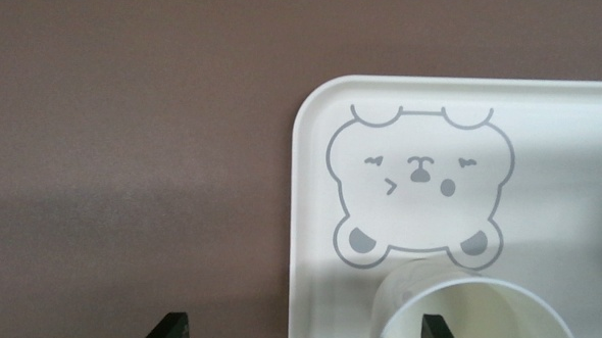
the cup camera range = 19.3 cm.
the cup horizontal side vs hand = Right.
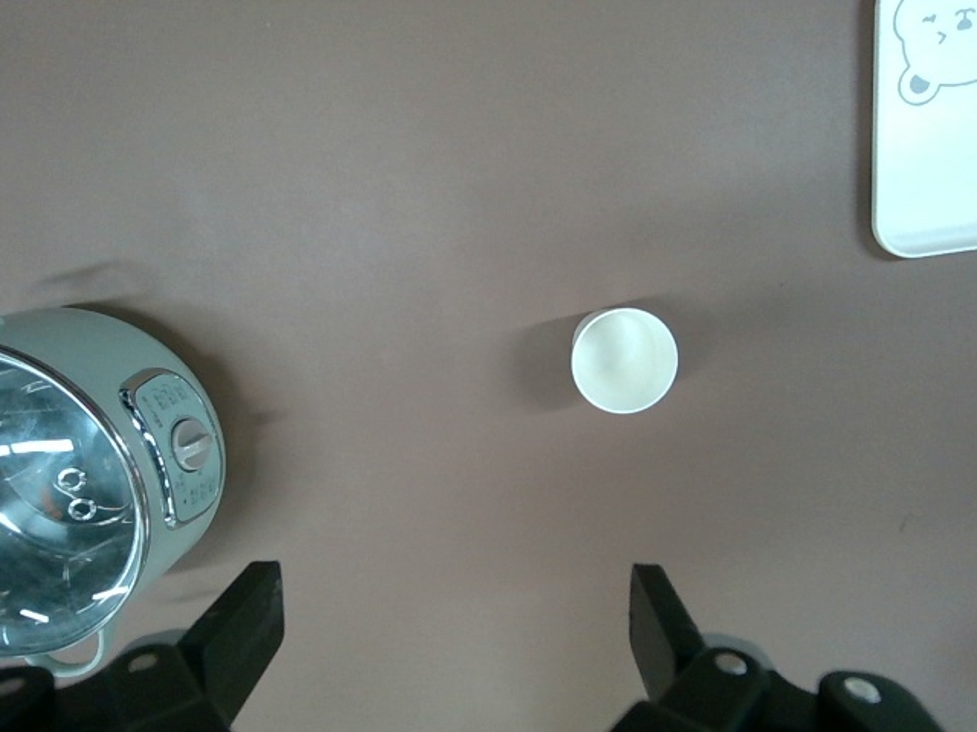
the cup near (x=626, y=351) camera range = 50.0 cm.
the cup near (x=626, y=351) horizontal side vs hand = Right.
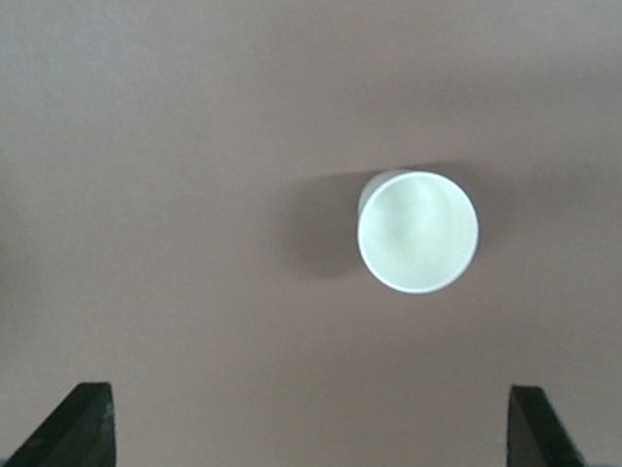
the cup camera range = 49.9 cm.
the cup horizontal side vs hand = Right.
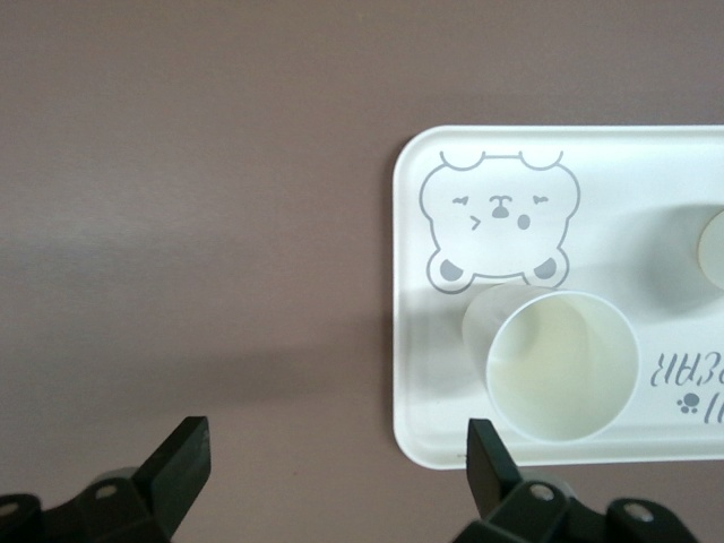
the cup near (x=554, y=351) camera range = 28.1 cm.
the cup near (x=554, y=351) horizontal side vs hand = Right.
